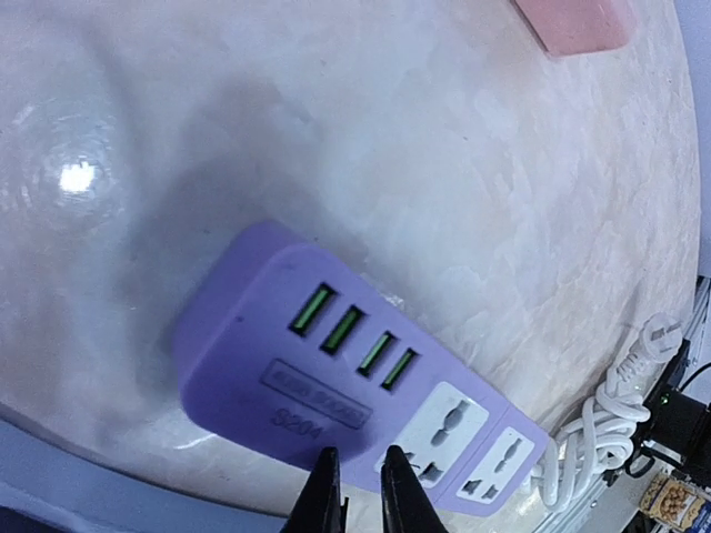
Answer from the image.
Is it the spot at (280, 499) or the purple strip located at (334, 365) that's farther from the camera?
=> The spot at (280, 499).
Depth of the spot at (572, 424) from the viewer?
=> 8.6 inches.
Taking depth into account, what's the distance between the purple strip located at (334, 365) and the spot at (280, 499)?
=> 3.1 inches.
